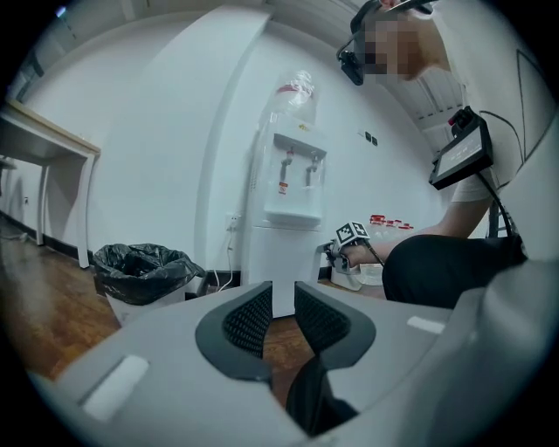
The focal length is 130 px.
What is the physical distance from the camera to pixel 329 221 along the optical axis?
0.924 m

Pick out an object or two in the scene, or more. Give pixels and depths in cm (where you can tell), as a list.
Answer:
- table [44,144]
- dispenser [287,209]: 48.9 cm

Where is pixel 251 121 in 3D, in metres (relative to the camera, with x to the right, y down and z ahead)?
(-0.172, -0.605, 0.675)

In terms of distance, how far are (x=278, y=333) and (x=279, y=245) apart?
342mm

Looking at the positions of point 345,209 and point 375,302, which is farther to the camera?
point 345,209

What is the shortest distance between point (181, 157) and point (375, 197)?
4.800ft

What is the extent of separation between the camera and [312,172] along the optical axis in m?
0.514

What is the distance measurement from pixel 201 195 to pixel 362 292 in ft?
3.472

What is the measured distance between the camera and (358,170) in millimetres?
1014

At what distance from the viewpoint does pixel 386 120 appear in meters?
1.202

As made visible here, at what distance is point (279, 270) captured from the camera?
48.0 cm

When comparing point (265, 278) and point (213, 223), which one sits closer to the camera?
point (265, 278)

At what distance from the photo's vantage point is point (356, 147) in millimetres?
1003

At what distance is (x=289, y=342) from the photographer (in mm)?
369

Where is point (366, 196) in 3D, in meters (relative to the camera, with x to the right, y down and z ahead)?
(0.775, -0.224, 1.057)

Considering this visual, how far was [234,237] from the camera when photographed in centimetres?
70.4

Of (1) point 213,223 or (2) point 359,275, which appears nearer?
(1) point 213,223

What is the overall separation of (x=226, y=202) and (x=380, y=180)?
142.5 cm
